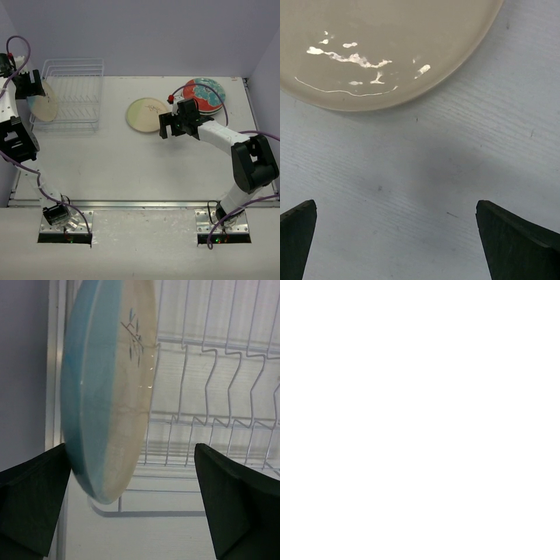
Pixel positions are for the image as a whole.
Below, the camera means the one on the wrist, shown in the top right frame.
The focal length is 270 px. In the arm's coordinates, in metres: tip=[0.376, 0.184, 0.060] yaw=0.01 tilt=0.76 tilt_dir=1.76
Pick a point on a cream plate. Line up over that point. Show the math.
Cream plate: pixel (361, 48)
Spot straight below the gripper: (410, 185)
Error right in the picture ≈ -0.038 m
Error up in the picture ≈ 0.109 m
Picture right, in the arm's axes = (cos(yaw), sin(yaw)) = (cos(0.01), sin(0.01)) = (1.000, 0.010)
Picture up, in the arm's axes = (-sin(yaw), cos(yaw)) = (-0.010, 1.000)
Move = error right × picture right + error up × picture up = -0.038 × (1.000, 0.010) + 0.109 × (-0.010, 1.000) = (-0.039, 0.109) m
New position = tip + move = (0.376, 0.184) + (-0.039, 0.109) = (0.337, 0.293) m
Length of the move = √((-0.039)² + 0.109²) = 0.116 m
Lined up already (within 0.02 m)? 0.116 ≥ 0.02, so no
